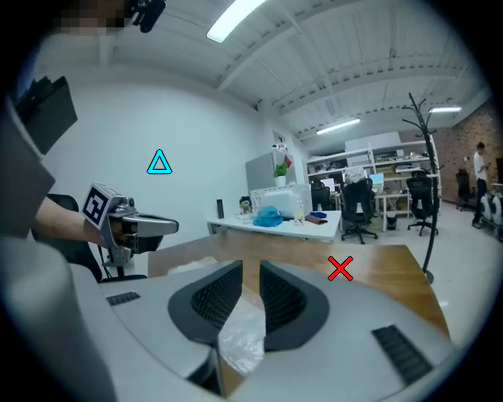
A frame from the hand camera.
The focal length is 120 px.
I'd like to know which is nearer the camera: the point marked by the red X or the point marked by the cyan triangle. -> the point marked by the red X
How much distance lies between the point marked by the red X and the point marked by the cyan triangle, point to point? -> 1.43 m
